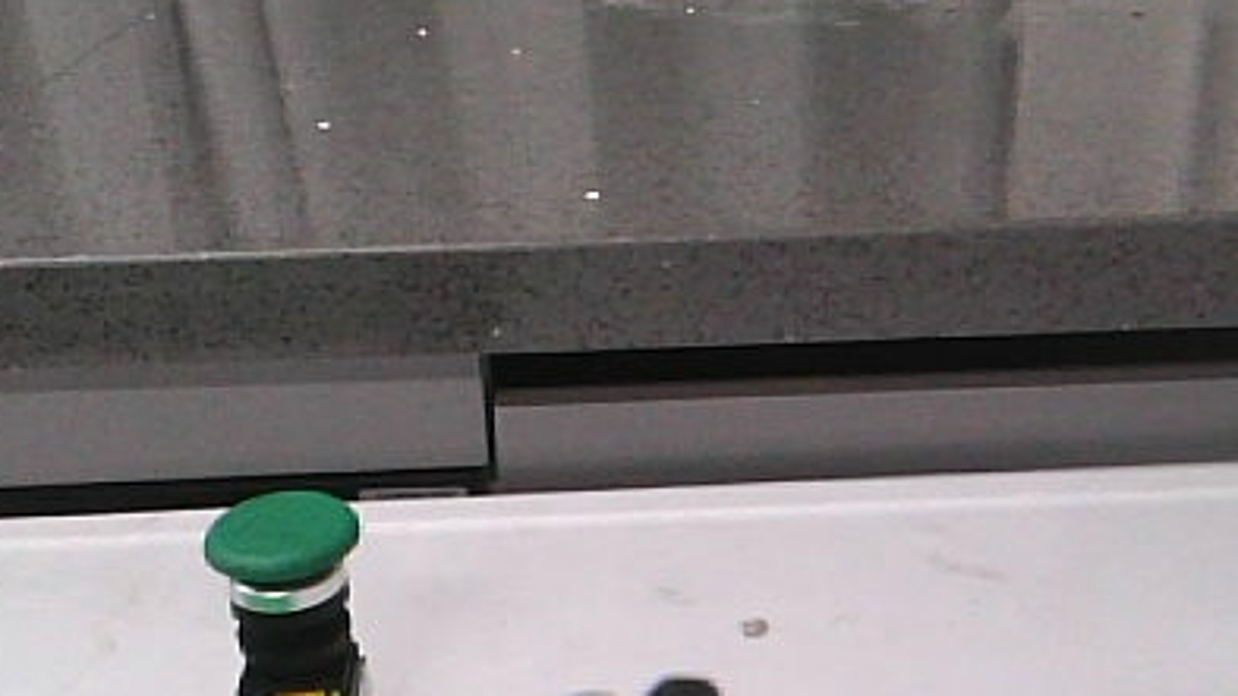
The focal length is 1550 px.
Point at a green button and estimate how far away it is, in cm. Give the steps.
Position in the image: (278, 536)
Edges: (206, 540), (357, 540)
Apparent span = 357 - 206 = 151 px
Actual span ≈ 3.7 cm
Depth = focal length * actual span / apparent span = 1550 * 3.7 / 151 = 38.0 cm
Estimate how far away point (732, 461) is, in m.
0.563
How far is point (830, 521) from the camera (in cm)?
53.5
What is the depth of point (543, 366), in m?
0.551
